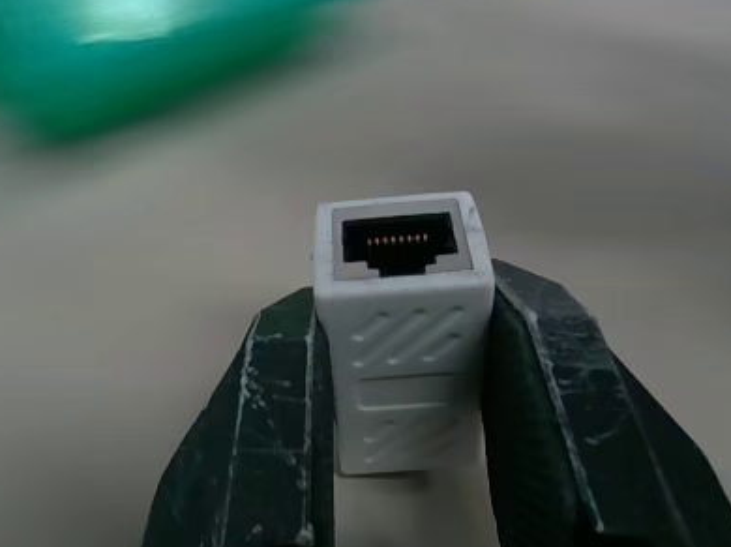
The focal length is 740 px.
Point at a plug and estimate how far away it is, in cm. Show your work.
Location: (402, 265)
Endpoints: (395, 197), (421, 469)
Size in pixels = √((421 - 395)² + (469 - 197)²) = 273 px
Physical size ≈ 3.6 cm
Distance = focal length · physical size / size in pixels = 740 · 3.6 / 273 = 9.8 cm
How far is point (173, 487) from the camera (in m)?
0.062
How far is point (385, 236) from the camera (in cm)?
9.2
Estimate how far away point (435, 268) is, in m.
0.084
